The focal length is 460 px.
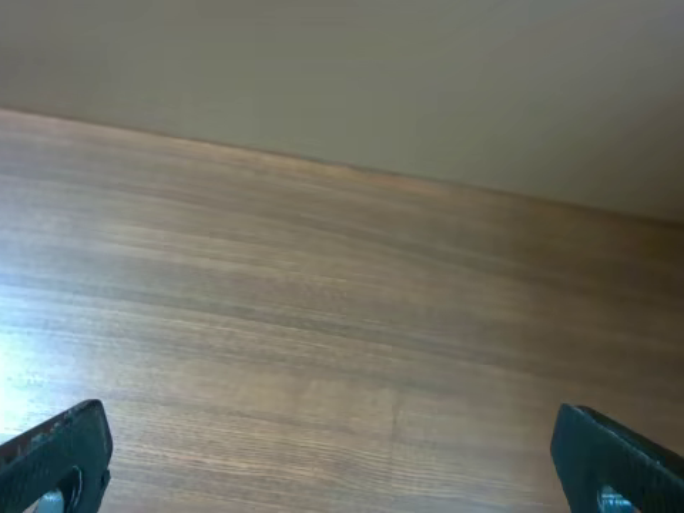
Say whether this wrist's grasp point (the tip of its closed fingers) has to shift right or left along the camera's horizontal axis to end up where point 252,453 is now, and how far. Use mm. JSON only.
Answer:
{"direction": "left", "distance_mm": 85}

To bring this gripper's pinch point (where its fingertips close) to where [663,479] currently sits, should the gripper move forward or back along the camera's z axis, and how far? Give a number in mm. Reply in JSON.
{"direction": "back", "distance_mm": 30}

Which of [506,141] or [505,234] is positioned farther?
[505,234]

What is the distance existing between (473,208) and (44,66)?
54.1 cm

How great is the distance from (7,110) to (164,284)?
321mm

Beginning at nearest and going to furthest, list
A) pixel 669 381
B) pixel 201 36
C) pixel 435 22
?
pixel 435 22 < pixel 201 36 < pixel 669 381

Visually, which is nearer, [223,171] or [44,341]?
[44,341]

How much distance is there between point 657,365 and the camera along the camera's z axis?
55.6cm

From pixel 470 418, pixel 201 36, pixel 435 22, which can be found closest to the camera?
pixel 435 22

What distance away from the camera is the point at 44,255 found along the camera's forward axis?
0.499 m

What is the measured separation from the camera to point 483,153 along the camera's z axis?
0.574 metres

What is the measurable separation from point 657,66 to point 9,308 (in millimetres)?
684

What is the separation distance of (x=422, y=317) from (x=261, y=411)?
0.679 feet

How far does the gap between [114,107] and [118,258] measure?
0.193 meters

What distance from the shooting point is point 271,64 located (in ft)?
1.575

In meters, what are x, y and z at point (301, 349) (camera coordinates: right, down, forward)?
(-0.044, 0.100, 0.496)

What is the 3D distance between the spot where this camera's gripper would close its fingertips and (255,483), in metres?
0.388

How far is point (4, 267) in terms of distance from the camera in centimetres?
48.6

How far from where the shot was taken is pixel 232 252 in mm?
536

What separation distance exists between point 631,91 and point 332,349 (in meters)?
0.410

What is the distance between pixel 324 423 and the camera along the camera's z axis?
465mm

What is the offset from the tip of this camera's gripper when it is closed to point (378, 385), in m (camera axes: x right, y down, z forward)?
(0.039, 0.102, 0.397)

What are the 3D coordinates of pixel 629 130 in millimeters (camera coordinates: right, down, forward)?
(324, -142, 517)

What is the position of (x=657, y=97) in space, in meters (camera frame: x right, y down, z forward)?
(0.325, -0.164, 0.471)

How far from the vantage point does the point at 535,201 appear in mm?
645

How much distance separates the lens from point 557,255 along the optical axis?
608 millimetres

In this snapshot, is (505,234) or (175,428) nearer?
(175,428)
